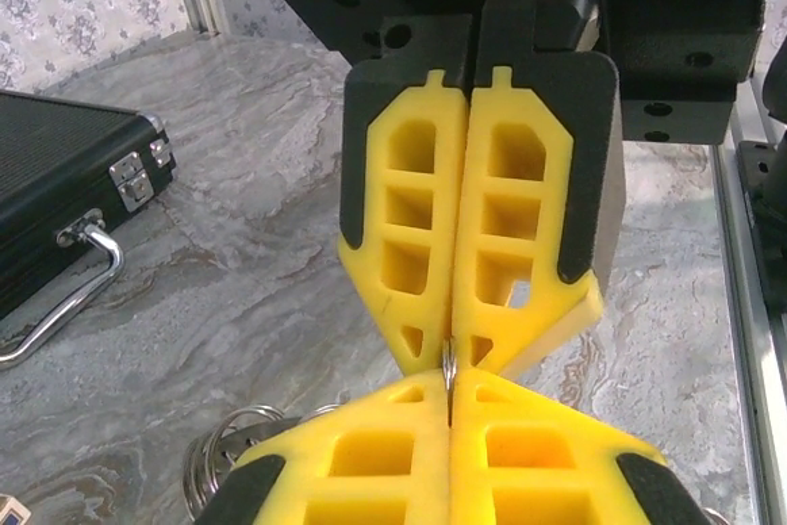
my fingertips and the black case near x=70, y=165: how far apart? Answer: Around 14.5 in
